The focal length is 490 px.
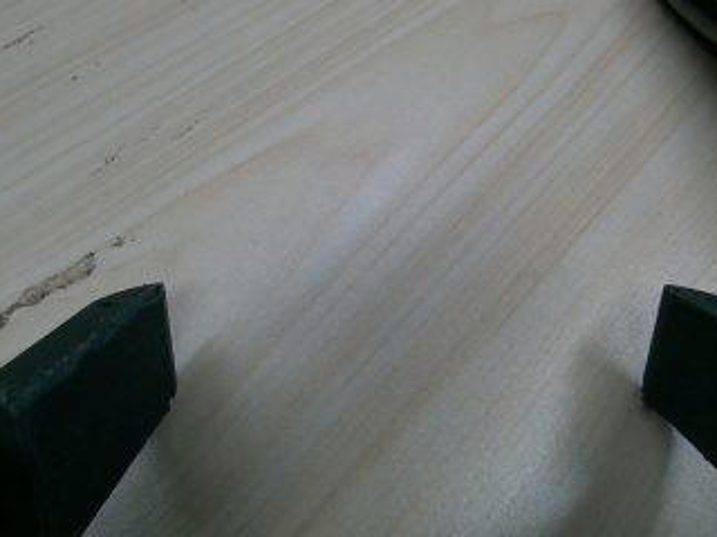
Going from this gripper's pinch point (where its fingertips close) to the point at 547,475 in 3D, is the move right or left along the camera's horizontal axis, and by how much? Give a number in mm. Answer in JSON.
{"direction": "right", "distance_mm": 27}

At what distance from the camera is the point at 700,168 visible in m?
0.129

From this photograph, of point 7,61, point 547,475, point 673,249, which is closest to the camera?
point 547,475

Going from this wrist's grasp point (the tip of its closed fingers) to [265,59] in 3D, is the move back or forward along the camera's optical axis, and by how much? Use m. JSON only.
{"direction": "forward", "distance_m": 0.031}

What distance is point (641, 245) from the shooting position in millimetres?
120

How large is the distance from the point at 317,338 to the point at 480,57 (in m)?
0.099

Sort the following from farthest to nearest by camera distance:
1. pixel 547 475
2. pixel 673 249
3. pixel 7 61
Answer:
pixel 7 61 > pixel 673 249 > pixel 547 475

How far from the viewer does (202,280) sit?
11.5cm

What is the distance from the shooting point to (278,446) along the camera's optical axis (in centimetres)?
10.0

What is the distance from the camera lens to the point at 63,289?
11.4 cm

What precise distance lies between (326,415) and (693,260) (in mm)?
96

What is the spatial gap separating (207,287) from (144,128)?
5.2 cm

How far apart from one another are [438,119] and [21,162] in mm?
112

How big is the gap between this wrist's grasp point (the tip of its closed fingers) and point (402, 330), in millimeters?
7

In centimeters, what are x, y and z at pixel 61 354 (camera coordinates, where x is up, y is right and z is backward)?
(-1.1, -3.9, -6.4)

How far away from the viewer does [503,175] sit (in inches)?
5.02

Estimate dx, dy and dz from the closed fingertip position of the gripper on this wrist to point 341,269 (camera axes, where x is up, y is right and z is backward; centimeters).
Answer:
(0.7, -1.5, -0.3)

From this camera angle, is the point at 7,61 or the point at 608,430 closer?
the point at 608,430

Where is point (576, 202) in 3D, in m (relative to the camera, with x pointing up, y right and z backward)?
(0.017, 0.056, -0.124)

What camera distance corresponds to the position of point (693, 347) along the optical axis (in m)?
0.077

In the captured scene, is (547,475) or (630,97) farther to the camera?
(630,97)

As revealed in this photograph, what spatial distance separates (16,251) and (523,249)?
0.123m

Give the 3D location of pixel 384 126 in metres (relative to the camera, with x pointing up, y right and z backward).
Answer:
(0.039, 0.007, -0.134)

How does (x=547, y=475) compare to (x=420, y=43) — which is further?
(x=420, y=43)

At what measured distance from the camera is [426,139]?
0.434 ft

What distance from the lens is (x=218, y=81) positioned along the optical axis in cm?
14.1

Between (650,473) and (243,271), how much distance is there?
98 millimetres
